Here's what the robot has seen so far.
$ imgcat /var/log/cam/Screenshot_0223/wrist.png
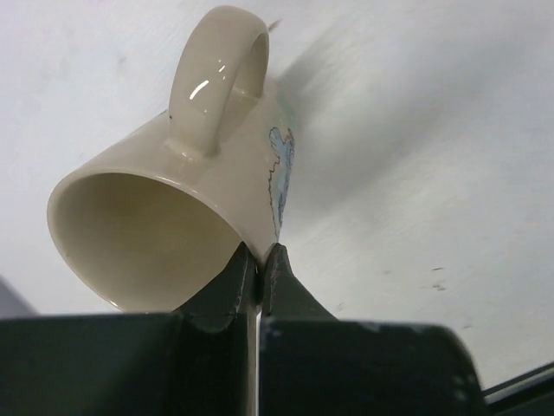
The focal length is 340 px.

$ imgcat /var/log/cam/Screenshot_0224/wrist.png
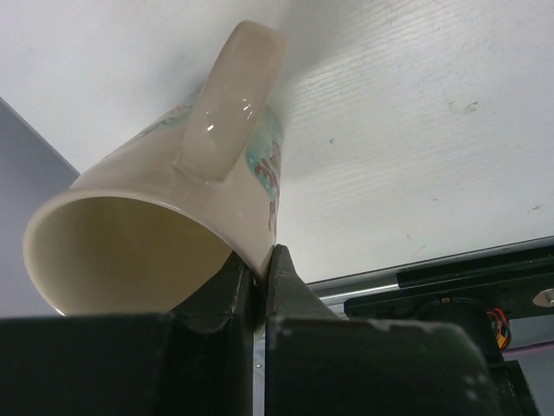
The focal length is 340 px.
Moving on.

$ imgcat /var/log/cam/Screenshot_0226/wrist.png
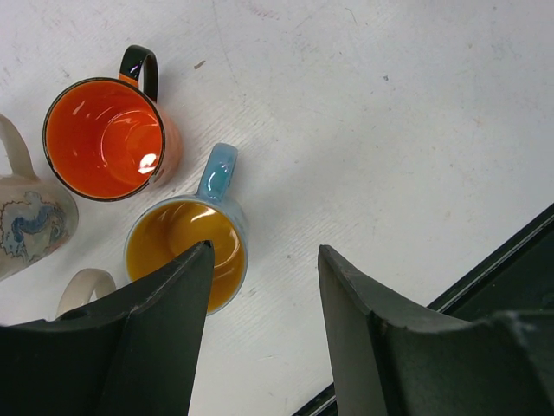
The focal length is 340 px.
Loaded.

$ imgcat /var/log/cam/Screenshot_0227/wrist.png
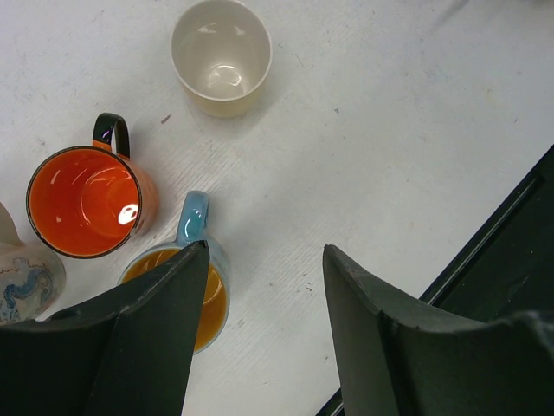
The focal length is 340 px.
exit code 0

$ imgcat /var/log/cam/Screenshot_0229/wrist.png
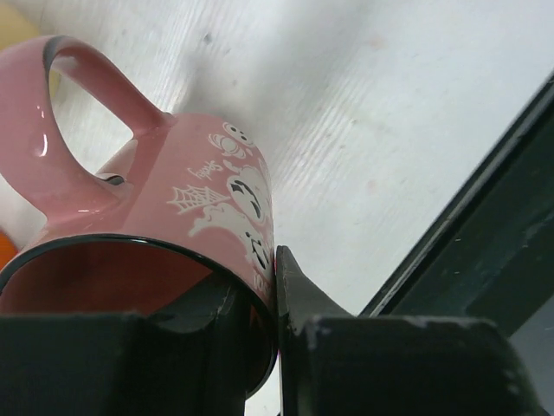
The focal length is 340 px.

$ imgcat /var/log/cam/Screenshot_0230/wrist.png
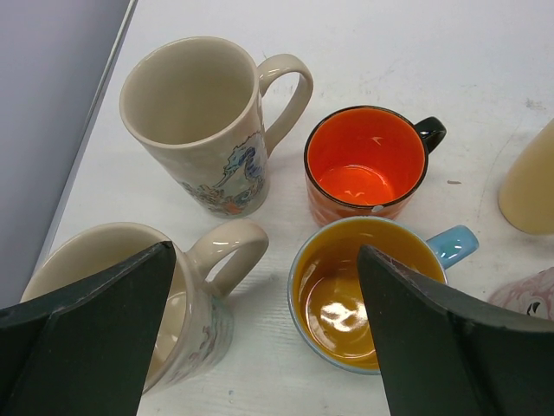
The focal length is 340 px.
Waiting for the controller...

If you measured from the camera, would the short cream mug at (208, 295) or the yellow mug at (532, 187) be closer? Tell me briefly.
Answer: It's the short cream mug.
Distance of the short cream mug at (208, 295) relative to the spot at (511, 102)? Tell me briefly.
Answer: I get 14.2 in.
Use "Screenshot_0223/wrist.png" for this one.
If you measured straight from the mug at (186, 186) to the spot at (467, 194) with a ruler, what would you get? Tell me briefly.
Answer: I get 8.6 in.
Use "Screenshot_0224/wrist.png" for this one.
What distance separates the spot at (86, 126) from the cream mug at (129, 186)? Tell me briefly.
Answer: Estimated: 7.2 in.
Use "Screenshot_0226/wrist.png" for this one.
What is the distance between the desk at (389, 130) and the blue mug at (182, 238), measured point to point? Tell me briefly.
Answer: It's about 9.2 in.
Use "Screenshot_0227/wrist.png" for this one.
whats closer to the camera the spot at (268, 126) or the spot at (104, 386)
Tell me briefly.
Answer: That's the spot at (104, 386).
